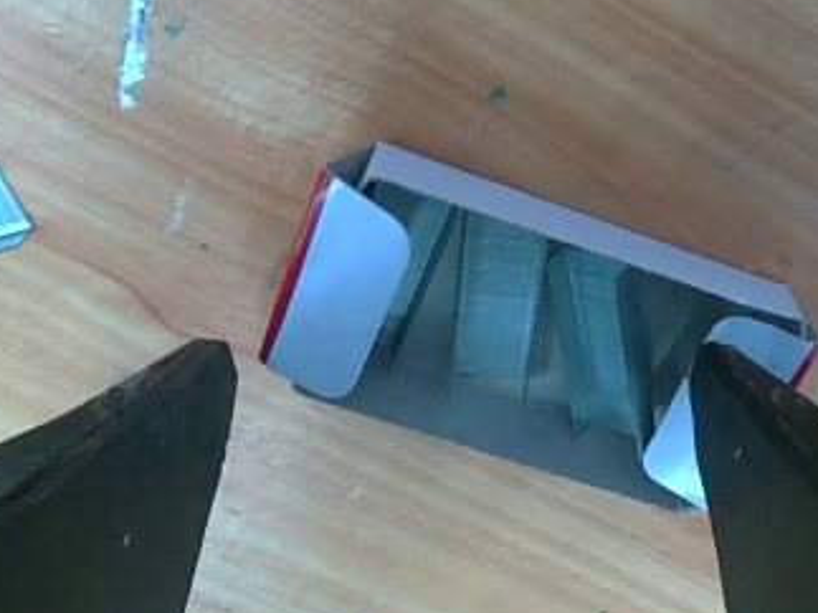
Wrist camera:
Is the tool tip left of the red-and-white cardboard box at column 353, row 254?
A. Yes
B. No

B.

